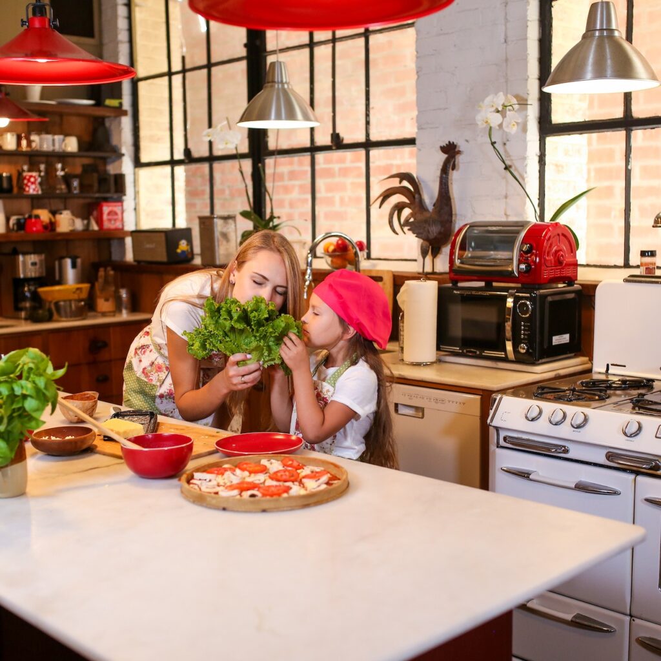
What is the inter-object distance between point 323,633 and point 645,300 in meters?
2.29

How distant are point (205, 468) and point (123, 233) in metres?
4.25

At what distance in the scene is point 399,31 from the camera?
4.35 metres

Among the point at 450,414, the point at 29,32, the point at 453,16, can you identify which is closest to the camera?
the point at 29,32

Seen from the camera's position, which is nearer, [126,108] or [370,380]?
[370,380]

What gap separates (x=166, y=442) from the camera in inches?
81.1

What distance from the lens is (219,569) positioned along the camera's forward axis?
1.40m

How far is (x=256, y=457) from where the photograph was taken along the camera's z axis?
194 cm

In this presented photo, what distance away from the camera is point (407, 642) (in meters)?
1.14

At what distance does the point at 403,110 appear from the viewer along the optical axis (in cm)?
439

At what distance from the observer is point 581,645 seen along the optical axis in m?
2.56

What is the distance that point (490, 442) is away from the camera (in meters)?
2.91

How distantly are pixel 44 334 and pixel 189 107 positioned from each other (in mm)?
1748

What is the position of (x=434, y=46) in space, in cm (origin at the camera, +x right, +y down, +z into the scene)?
(47, -130, 400)

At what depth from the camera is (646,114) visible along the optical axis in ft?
11.4

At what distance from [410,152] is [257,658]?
3.57 meters

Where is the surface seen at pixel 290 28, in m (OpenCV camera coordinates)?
(-0.07, -0.54, 1.57)

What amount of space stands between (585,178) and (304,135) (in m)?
1.76

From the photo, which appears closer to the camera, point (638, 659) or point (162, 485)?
point (162, 485)

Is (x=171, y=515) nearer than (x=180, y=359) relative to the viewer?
Yes

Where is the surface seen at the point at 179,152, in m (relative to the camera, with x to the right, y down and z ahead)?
(-0.99, -1.18, 5.77)

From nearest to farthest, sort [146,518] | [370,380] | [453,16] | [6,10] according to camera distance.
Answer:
[146,518] → [370,380] → [453,16] → [6,10]

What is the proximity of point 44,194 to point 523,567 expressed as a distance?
4.76 metres
